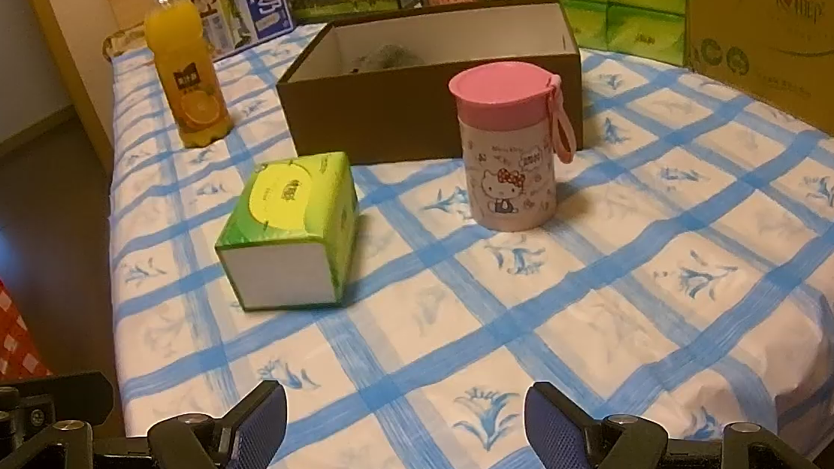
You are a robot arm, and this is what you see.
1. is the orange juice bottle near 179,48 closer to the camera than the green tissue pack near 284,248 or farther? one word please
farther
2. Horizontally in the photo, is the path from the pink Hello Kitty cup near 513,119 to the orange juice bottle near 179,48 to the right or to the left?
left
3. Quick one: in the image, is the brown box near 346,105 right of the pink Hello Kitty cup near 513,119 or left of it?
left
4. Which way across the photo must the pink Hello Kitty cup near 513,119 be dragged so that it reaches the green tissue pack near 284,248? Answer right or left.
left
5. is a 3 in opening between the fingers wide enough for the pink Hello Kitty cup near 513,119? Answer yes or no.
no
